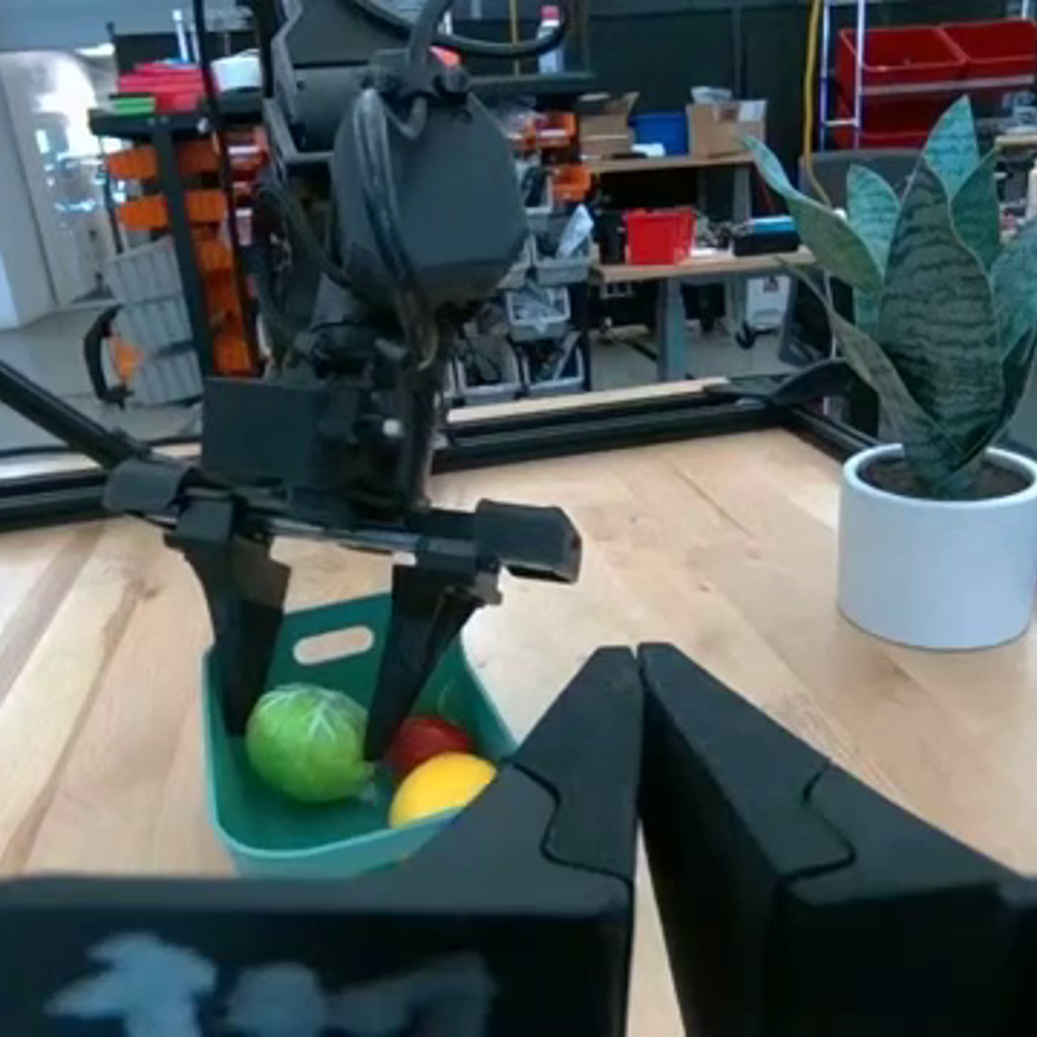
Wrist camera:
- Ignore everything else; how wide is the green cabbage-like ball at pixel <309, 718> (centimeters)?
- 4.2 cm
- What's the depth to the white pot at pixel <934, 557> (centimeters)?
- 42.5 cm
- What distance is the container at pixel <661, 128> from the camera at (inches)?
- 137.3 in
